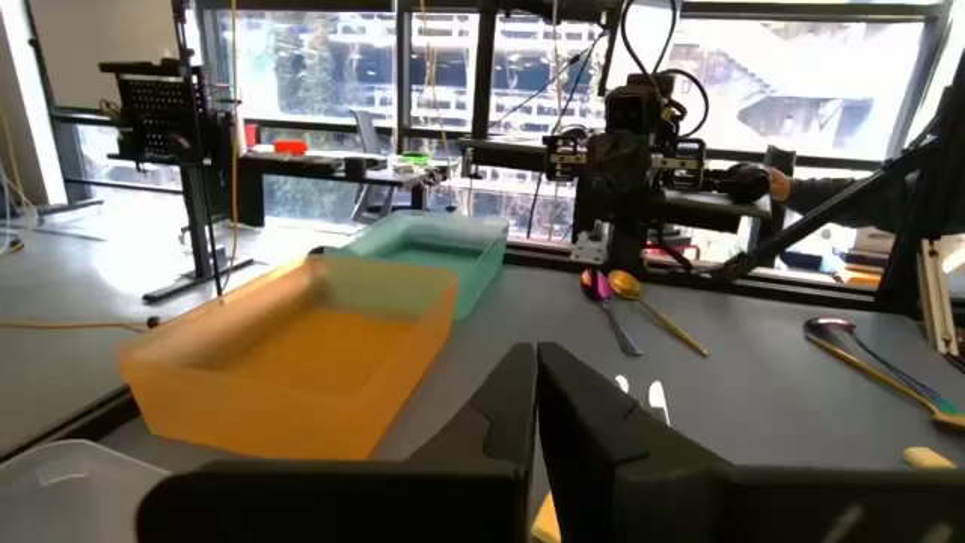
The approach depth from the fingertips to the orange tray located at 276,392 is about 6.6 inches.
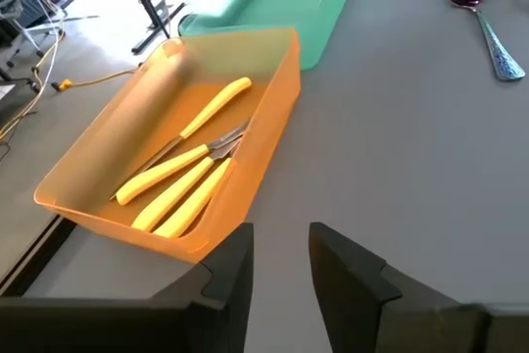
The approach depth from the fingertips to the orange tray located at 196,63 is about 13.9 inches.
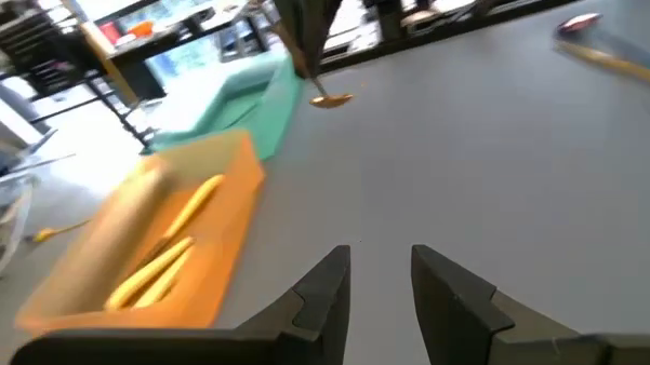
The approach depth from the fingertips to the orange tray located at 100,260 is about 10.4 inches.
